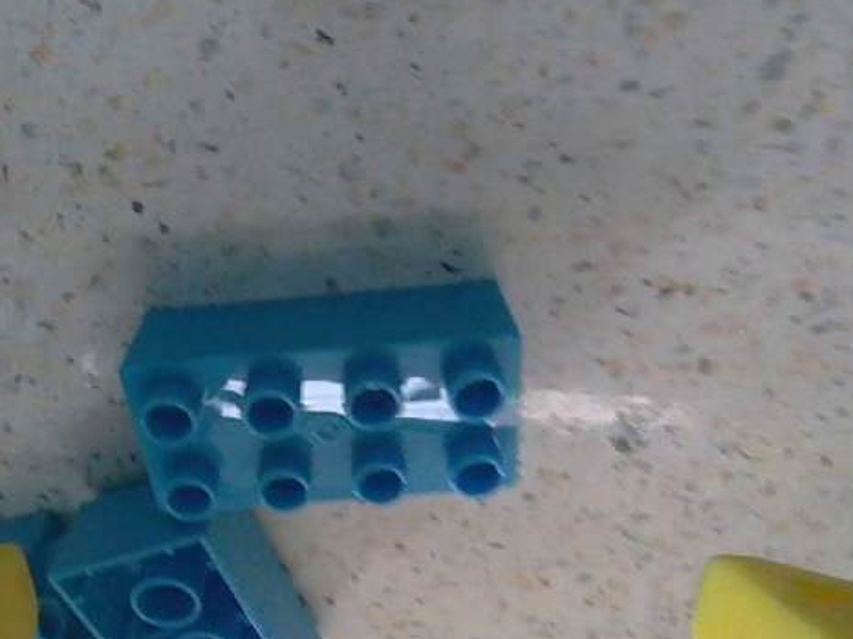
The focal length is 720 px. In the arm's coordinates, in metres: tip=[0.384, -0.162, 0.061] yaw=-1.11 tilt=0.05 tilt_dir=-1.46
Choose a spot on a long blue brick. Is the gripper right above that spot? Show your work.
Long blue brick: at (323, 411)
Going straight down, the gripper lands at: (353, 457)
Gap right in the picture ≈ -0.005 m
Gap up in the picture ≈ 0.008 m
Picture right, in the arm's axes = (cos(yaw), sin(yaw)) = (cos(-1.11), sin(-1.11)) = (0.445, -0.896)
Picture up, in the arm's axes = (-sin(yaw), cos(yaw)) = (0.896, 0.445)
Move = gap right × picture right + gap up × picture up = -0.005 × (0.445, -0.896) + 0.008 × (0.896, 0.445) = (0.005, 0.008) m
Target = tip + move = (0.384, -0.162) + (0.005, 0.008) = (0.389, -0.154) m
Length of the move = √(0.005² + 0.008²) = 0.009 m
Lined up (within 0.02 m)? 0.009 < 0.02, so yes
